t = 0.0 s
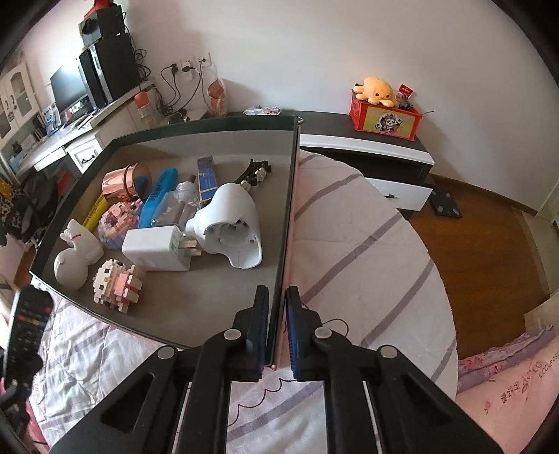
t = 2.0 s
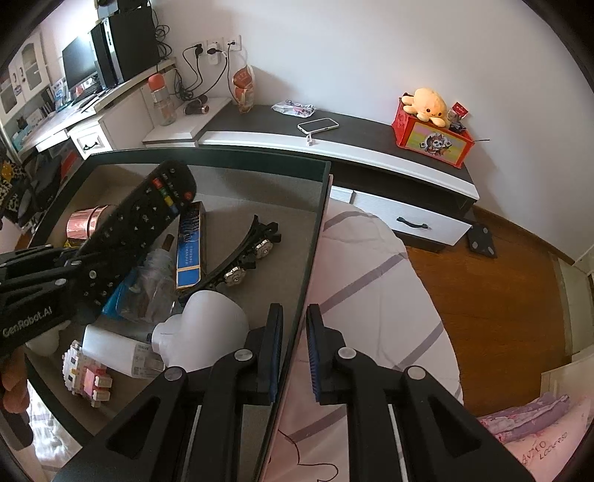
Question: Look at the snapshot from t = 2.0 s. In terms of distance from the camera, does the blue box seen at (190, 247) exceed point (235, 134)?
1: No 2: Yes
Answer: 1

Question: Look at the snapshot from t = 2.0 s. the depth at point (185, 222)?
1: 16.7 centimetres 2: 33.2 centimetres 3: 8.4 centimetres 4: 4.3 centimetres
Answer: 1

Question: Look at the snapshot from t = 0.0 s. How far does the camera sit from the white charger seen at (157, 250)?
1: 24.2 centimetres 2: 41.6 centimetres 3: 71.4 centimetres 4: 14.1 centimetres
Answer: 4

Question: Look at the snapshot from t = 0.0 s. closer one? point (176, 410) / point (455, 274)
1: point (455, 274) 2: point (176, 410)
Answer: 2

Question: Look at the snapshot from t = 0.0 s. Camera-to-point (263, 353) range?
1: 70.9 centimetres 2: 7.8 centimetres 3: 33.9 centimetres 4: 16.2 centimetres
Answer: 2

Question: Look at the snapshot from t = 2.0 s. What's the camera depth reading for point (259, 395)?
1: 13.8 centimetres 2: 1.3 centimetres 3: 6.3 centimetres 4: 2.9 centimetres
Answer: 3

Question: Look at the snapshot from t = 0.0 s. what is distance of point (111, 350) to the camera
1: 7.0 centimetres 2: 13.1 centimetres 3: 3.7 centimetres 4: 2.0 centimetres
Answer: 2

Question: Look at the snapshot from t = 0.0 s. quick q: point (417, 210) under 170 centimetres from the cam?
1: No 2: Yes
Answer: 2

